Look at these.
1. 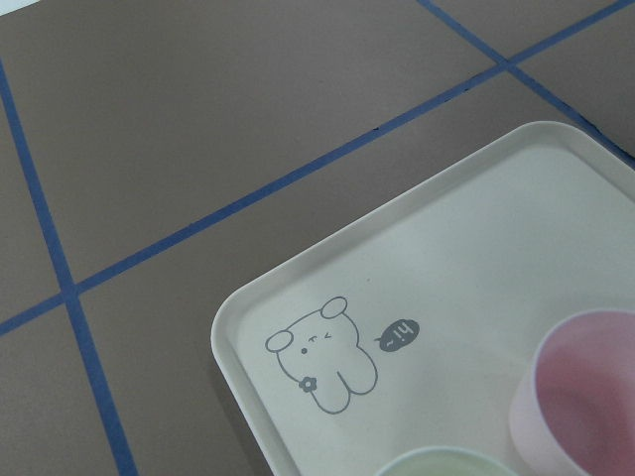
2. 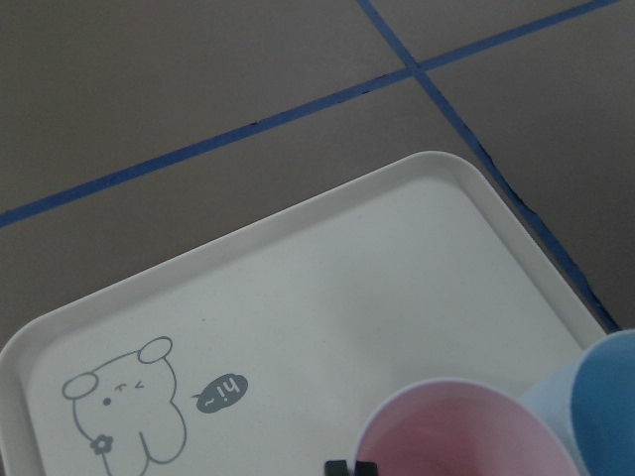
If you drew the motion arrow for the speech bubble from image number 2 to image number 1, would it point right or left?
Right

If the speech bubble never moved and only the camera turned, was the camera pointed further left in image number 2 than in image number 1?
No

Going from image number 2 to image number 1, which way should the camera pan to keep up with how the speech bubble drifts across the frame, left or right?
Right

